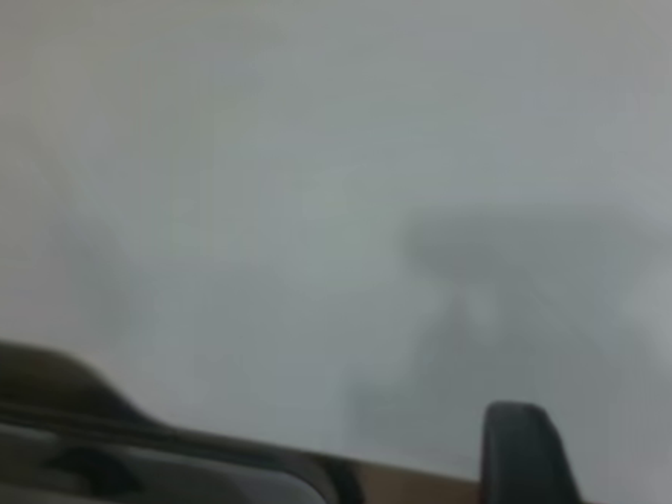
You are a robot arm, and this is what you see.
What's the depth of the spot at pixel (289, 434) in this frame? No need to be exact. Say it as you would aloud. forty-one centimetres
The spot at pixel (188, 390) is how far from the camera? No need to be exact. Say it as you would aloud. forty-one centimetres
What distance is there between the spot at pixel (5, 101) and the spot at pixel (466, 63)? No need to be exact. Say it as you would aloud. twenty centimetres
